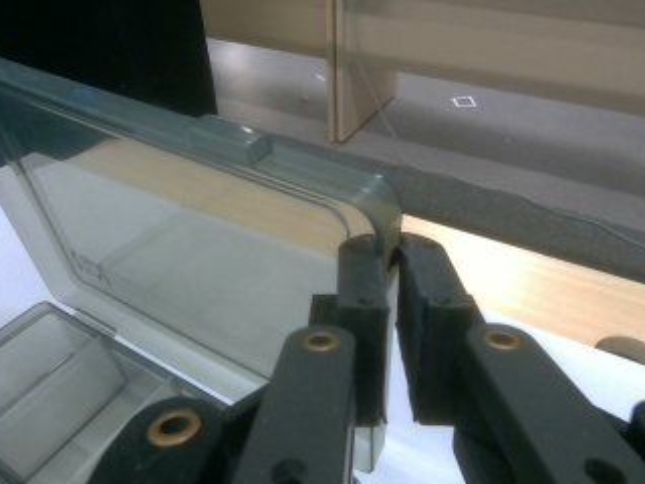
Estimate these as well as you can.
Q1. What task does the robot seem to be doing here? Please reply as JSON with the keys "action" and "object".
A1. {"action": "opening or closing", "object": "clear plastic box"}

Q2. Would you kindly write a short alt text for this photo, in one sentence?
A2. A black two-fingered gripper at the edge of a clear plastic compartment box on a white surface.

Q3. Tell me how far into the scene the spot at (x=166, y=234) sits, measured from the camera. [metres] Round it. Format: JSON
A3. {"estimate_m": 0.2}

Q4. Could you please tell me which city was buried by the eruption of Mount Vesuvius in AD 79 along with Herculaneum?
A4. The Roman city of Pompeii was buried along with Herculaneum.

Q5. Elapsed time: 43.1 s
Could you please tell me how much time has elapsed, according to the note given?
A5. 43.1 seconds

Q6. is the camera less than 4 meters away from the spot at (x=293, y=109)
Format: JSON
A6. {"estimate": true}

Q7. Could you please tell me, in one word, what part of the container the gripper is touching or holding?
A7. Lid

